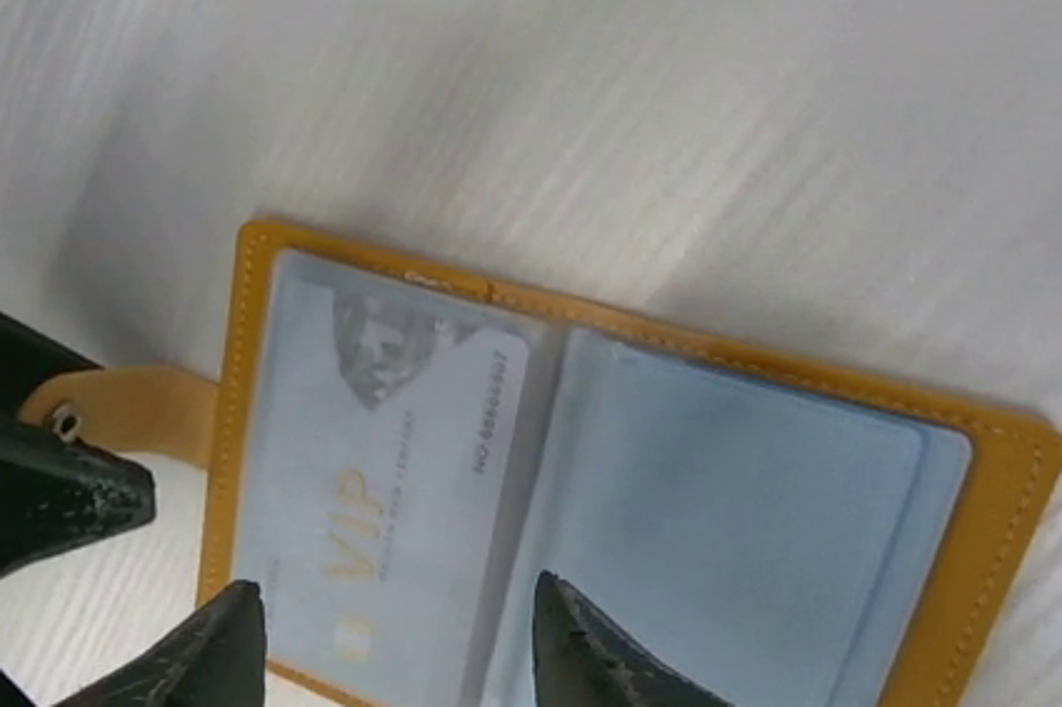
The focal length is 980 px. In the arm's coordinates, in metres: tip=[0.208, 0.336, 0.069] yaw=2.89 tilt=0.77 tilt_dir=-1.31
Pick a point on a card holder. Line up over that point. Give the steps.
Card holder: pixel (805, 528)
Going straight down, the gripper lands at: (511, 521)
Offset right in the image: about 0.054 m
Offset up in the image: about 0.006 m
Image right, in the arm's axes = (cos(yaw), sin(yaw)) = (cos(2.89), sin(2.89)) = (-0.969, 0.249)
Image up, in the arm's axes = (-sin(yaw), cos(yaw)) = (-0.249, -0.969)
Move = offset right * image right + offset up * image up = 0.054 * (-0.969, 0.249) + 0.006 * (-0.249, -0.969) = (-0.054, 0.008) m
Target = tip + move = (0.208, 0.336) + (-0.054, 0.008) = (0.154, 0.344) m
Distance to move = sqrt((-0.054)^2 + 0.008^2) = 0.055 m
Lined up to begin with (within 0.02 m)? 0.055 >= 0.02, so no
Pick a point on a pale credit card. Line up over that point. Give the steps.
Pale credit card: pixel (388, 390)
Going straight down, the gripper lands at: (511, 521)
Offset right in the image: about -0.027 m
Offset up in the image: about 0.024 m
Image right, in the arm's axes = (cos(yaw), sin(yaw)) = (cos(2.89), sin(2.89)) = (-0.969, 0.249)
Image up, in the arm's axes = (-sin(yaw), cos(yaw)) = (-0.249, -0.969)
Move = offset right * image right + offset up * image up = -0.027 * (-0.969, 0.249) + 0.024 * (-0.249, -0.969) = (0.020, -0.030) m
Target = tip + move = (0.208, 0.336) + (0.020, -0.030) = (0.228, 0.306) m
Distance to move = sqrt(0.020^2 + (-0.030)^2) = 0.036 m
Lined up to begin with (within 0.02 m)? 0.036 >= 0.02, so no
